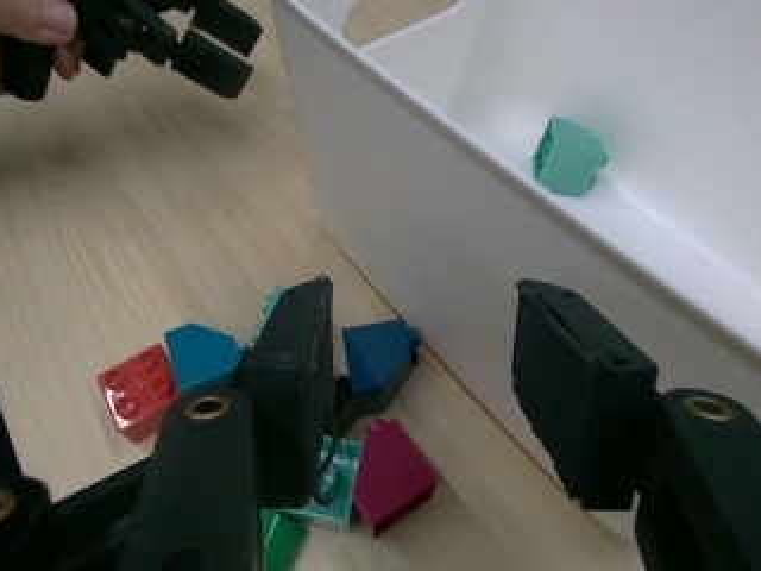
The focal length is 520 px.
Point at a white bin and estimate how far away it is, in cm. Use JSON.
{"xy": [719, 243], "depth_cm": 27.8}
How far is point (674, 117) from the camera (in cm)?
26.9
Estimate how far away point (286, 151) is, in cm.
34.7
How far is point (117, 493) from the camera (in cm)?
6.3
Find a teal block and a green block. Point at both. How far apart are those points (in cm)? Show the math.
Teal block: pixel (571, 155), depth: about 29.1 cm
Green block: pixel (284, 531), depth: about 20.2 cm
Gap across the image: about 22.4 cm
Depth gap = 29.1 - 20.2 = 8.9 cm
Total distance = sqrt(gap across the image^2 + depth gap^2) = sqrt(22.4^2 + 8.9^2) = 24.1 cm
